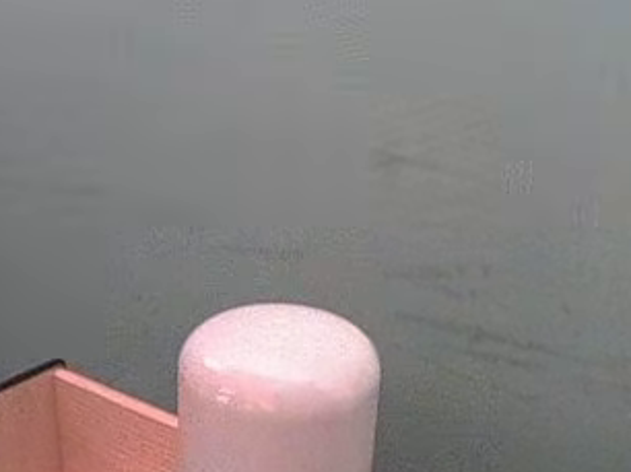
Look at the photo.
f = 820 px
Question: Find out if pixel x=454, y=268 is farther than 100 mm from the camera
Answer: yes

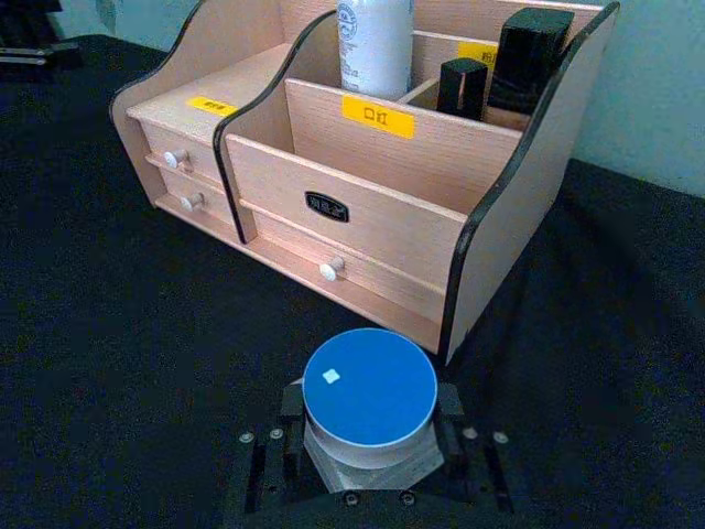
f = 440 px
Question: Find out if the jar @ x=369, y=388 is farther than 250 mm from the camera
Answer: no

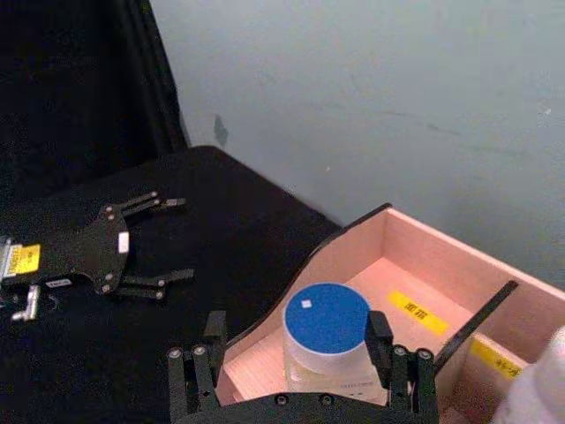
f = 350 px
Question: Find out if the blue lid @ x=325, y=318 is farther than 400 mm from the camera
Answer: no

